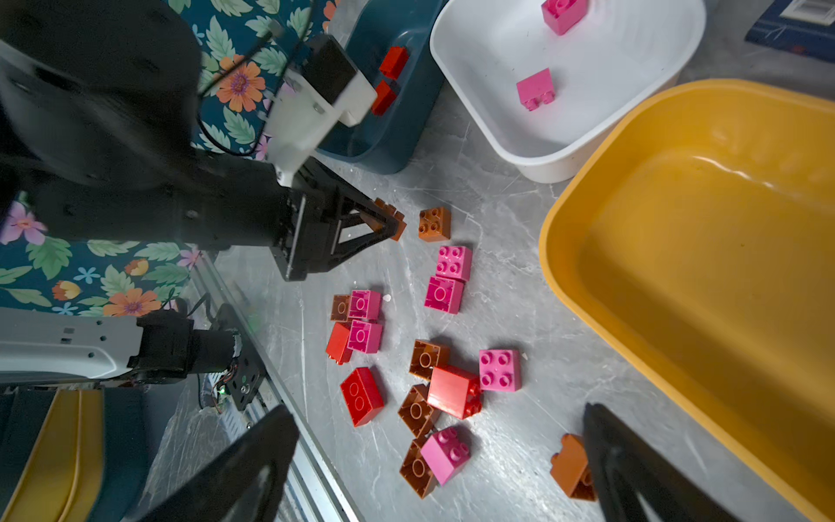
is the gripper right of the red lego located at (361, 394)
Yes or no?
yes
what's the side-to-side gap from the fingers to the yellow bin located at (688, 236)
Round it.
About 19 centimetres to the right.
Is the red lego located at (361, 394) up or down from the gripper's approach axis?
You'd move down.
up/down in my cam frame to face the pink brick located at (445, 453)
Move down in the image.
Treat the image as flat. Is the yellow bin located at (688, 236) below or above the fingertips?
In the image, the yellow bin located at (688, 236) is above the fingertips.
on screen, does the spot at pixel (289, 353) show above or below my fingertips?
The spot at pixel (289, 353) appears above the fingertips in the image.
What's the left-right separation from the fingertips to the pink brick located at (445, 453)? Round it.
1 centimetre to the right or so.
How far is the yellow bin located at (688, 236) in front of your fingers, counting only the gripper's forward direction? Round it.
14 centimetres in the pointing direction.
